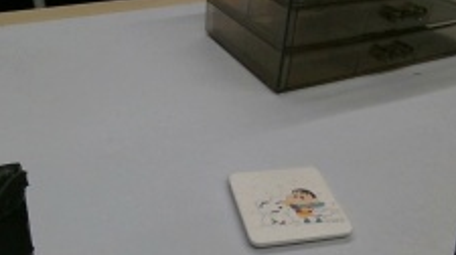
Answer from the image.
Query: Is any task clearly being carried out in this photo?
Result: No, items are just resting on a table
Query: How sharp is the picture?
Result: Slightly blurry and grainy
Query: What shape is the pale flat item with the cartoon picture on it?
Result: Square with rounded corners
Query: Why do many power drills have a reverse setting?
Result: It lets the drill turn the other way to remove screws or back out a stuck bit.
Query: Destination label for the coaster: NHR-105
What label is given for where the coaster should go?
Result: NHR-105
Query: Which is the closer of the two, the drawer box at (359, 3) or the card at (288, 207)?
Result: It looks like the card is nearer.
